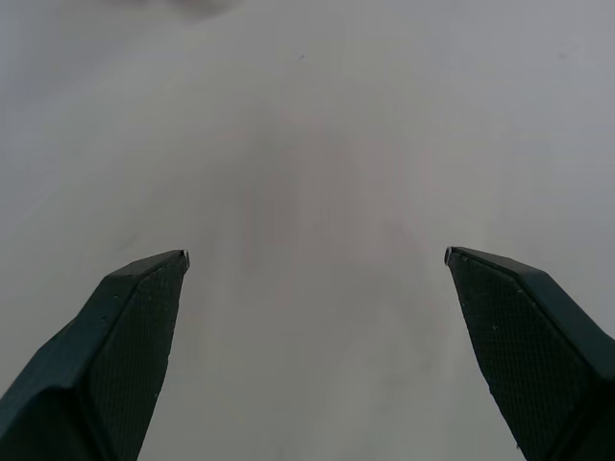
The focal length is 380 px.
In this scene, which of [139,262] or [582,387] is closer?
[582,387]

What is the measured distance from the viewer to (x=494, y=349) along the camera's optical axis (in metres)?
0.08

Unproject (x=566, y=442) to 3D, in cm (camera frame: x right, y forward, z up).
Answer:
(4.3, 6.1, -3.5)

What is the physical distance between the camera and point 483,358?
8.4 cm

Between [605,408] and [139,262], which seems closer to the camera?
[605,408]

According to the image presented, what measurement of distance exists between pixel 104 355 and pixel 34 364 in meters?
0.01

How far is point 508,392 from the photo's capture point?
7.4 cm

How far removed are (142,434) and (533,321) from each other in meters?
0.07

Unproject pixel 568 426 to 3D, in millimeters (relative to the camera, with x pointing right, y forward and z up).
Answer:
(43, 60, -32)

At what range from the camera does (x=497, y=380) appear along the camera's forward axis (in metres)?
0.08

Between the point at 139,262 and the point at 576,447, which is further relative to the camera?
the point at 139,262

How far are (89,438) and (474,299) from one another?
0.08m

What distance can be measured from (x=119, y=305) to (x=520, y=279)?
7.5 centimetres

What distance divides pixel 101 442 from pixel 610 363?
0.08 meters

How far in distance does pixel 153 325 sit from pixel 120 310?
1.3cm

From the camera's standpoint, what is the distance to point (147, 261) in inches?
3.42

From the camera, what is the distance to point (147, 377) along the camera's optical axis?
73 mm

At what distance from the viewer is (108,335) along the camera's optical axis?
0.200 ft

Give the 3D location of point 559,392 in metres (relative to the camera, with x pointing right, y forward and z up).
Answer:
(0.042, 0.062, -0.027)

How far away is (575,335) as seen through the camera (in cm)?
6.1

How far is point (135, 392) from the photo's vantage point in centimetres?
6.8
